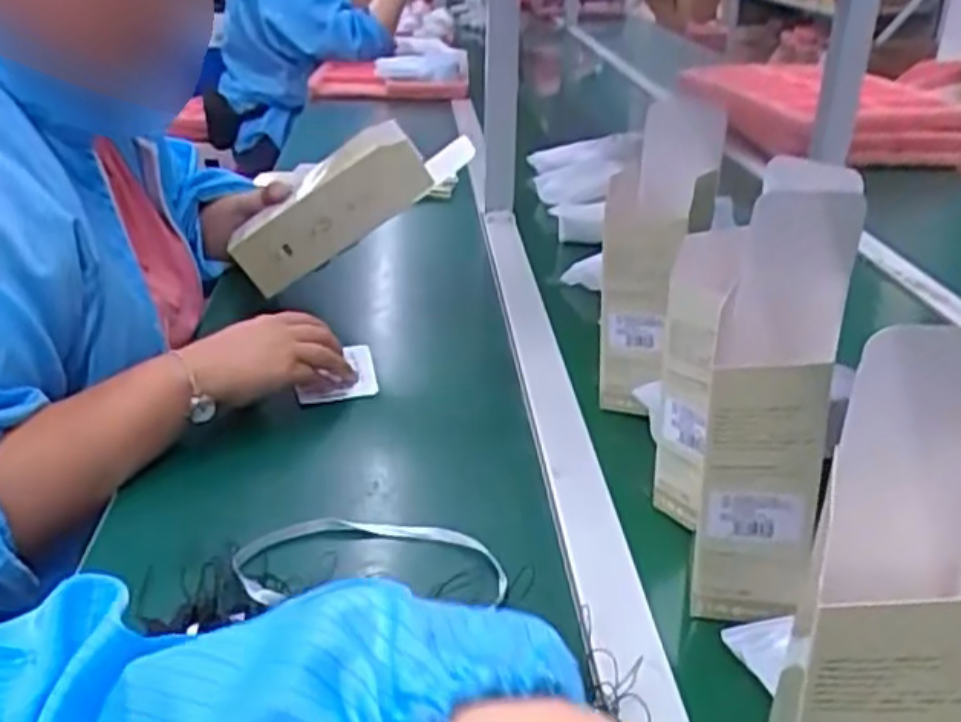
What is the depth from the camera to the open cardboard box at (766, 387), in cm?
48.9
